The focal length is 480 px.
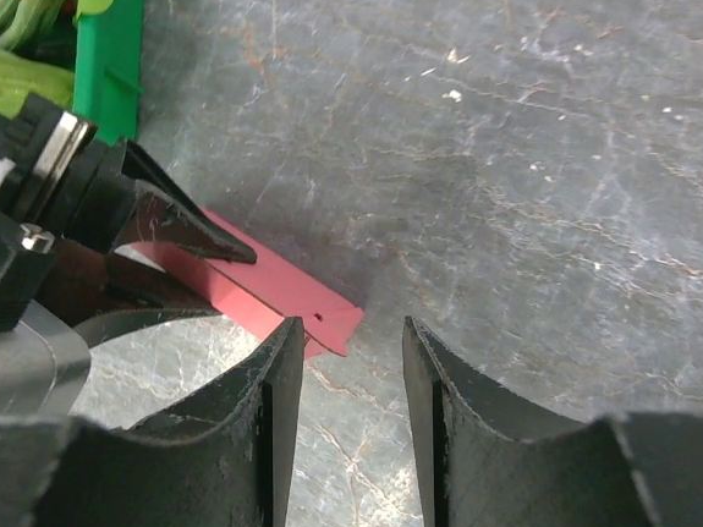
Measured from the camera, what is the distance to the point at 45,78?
298mm

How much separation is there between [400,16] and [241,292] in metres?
0.21

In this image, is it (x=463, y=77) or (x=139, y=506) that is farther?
(x=463, y=77)

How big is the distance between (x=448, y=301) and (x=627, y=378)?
105 millimetres

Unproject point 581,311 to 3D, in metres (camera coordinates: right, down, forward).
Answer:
(0.128, 0.027, 0.263)

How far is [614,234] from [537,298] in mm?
55

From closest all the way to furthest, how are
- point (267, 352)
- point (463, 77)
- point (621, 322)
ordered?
point (267, 352) → point (621, 322) → point (463, 77)

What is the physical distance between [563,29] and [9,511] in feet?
1.07

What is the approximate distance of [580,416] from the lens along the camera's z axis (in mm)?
258

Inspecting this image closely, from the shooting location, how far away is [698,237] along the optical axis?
0.25m

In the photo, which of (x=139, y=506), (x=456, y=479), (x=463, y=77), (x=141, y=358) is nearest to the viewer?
(x=139, y=506)

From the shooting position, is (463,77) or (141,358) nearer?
(463,77)

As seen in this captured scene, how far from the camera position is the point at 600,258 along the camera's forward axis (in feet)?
0.86

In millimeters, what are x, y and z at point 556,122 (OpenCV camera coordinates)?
(119, -82, 275)

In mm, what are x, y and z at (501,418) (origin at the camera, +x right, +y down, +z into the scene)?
(23, 24, 73)

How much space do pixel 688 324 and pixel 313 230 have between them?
21.7 centimetres

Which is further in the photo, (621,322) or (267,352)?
(621,322)

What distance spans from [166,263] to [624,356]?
0.24 meters

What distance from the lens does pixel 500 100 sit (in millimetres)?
283

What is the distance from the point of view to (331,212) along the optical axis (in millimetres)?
300

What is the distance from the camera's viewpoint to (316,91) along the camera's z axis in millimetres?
310

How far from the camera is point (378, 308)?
288mm

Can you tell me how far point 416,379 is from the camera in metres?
0.12
